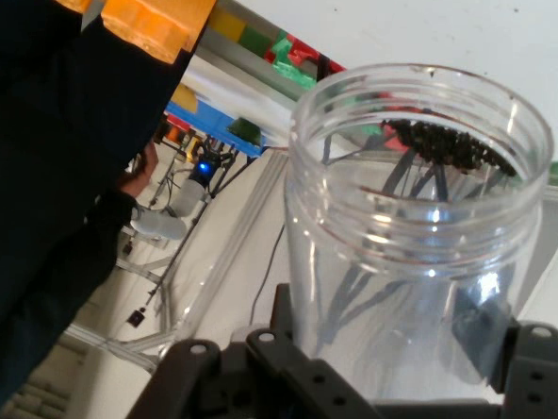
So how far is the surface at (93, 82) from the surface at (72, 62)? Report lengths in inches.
Roughly 1.7 inches.
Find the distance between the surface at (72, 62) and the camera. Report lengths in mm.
Depth: 903 millimetres.
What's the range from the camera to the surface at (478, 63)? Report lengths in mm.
569 millimetres, roughly.
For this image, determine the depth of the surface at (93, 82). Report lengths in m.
About 0.912 metres.
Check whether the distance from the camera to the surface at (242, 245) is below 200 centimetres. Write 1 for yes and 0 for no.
0
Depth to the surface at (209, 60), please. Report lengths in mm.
Depth: 1281 millimetres.
